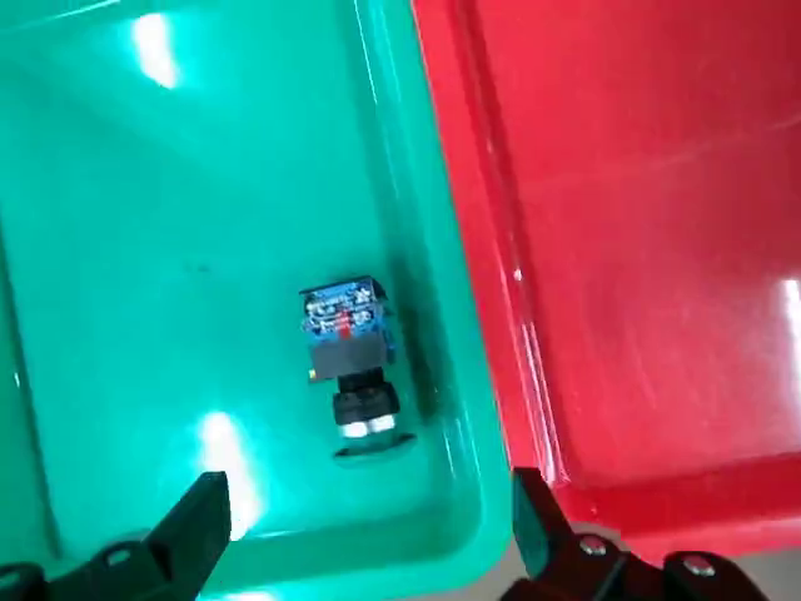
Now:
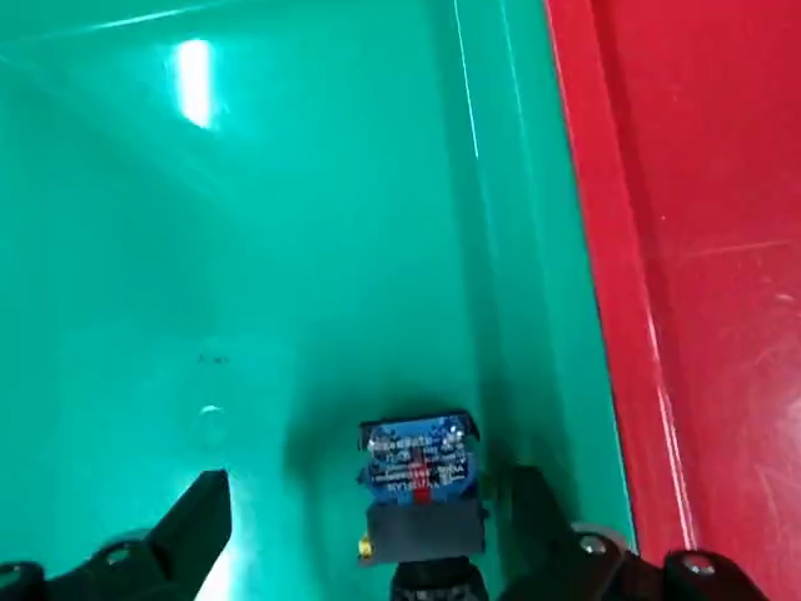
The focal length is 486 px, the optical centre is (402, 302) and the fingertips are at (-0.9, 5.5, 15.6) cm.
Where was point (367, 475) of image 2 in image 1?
[308, 325]
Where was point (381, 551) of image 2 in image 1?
[321, 372]
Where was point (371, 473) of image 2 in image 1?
[310, 324]
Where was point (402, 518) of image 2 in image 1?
[333, 349]
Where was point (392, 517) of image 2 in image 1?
[326, 350]
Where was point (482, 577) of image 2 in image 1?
[392, 384]
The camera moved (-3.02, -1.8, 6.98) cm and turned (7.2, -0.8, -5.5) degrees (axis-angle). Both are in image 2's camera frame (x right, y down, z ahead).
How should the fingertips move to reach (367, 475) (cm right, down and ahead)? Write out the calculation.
Same point in image 1: (308, 325)
Lens distortion: small
With the camera's turn undone = (308, 325) rotated by (-7.2, 0.8, 5.5) degrees = (309, 378)
Shift in y = 378 - 475 = -97 px
Pixels from centre = 378 - 302 = 76 px
Depth = (focal length * move down - pixels from centre * move ahead) / shift = (486 * (-1.8) - 76 * 6.98) / (-97) = (-874.8 - 530.48) / (-97) = -1405.28 / (-97) = 14.5 cm
Right of the camera = (x - centre x) * depth / focal length = (367 - 402) * 14.5 / 486 = -1.0 cm
Down from the camera = (y - centre y) * depth / focal length = (475 - 302) * 14.5 / 486 = 5.2 cm
From the fingertips = (right, down, depth) - fingertips = (-1.0, 5.2, 14.5) - (-0.9, 5.5, 15.6) = (-0.1, -0.3, -1.1) cm
Between the fingers? yes
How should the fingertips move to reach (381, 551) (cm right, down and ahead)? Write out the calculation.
Same point in image 1: (321, 372)
Lens distortion: small
With the camera's turn undone = (321, 372) rotated by (-7.2, 0.8, 5.5) degrees = (317, 427)
Shift in y = 427 - 551 = -124 px
Pixels from centre = 427 - 302 = 125 px
Depth = (focal length * move down - pixels from centre * move ahead) / shift = (486 * (-1.8) - 125 * 6.98) / (-124) = (-874.8 - 872.5) / (-124) = -1747.3 / (-124) = 14.1 cm
Right of the camera = (x - centre x) * depth / focal length = (381 - 402) * 14.1 / 486 = -0.6 cm
Down from the camera = (y - centre y) * depth / focal length = (551 - 302) * 14.1 / 486 = 7.2 cm
From the fingertips = (right, down, depth) - fingertips = (-0.6, 7.2, 14.1) - (-0.9, 5.5, 15.6) = (0.3, 1.7, -1.5) cm
Between the fingers? maybe
